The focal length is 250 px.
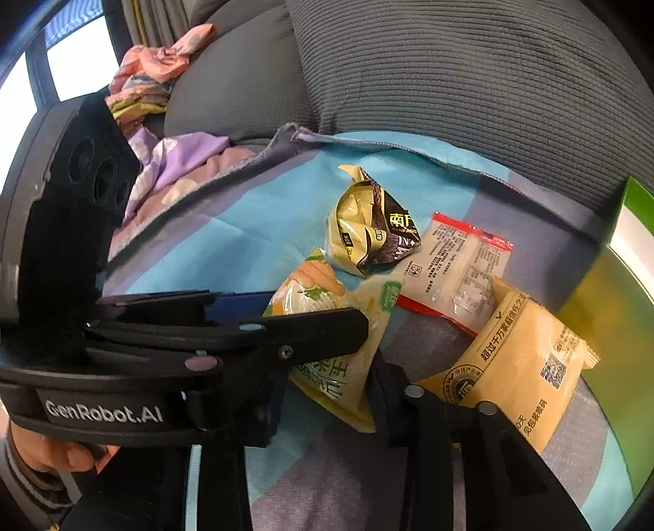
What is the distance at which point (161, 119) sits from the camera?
24.60 inches

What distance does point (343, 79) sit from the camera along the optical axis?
25.3 cm

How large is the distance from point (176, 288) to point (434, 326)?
0.207 m

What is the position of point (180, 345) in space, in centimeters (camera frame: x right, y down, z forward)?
(-4.0, 1.9, 5.9)

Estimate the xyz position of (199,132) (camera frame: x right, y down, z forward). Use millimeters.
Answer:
(-272, -312, 424)

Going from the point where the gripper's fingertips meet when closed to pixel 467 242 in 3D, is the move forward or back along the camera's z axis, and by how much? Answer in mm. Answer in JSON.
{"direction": "forward", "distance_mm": 29}

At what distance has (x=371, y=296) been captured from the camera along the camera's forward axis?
0.363ft

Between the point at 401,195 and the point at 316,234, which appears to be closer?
the point at 316,234

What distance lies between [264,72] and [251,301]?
425 mm

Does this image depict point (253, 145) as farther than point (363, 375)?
Yes

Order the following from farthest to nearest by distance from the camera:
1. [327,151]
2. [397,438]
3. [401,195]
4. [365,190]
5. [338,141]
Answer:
[327,151], [338,141], [401,195], [365,190], [397,438]

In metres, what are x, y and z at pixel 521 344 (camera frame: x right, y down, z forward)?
(0.088, 0.030, 0.085)

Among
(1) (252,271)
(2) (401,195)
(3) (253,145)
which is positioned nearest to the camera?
(1) (252,271)

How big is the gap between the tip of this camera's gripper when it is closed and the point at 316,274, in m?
0.039

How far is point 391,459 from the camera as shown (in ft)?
0.296

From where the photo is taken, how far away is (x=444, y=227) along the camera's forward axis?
17.4 cm

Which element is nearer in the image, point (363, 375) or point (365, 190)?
point (363, 375)

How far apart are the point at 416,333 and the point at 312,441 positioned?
0.261ft

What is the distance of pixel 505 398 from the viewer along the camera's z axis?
7.4cm

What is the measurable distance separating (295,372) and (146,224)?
32.4 cm

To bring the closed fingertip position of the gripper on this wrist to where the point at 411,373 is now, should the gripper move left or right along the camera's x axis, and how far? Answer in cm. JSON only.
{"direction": "right", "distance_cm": 4.3}

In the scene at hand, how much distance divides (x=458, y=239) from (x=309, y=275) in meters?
0.112

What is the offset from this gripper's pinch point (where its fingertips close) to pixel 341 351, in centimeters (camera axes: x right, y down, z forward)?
(0.5, -0.8, -3.5)

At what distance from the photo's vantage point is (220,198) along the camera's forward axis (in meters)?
0.311

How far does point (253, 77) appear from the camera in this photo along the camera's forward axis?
1.099 ft

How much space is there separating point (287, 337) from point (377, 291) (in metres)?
0.050

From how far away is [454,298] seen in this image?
13.2 cm
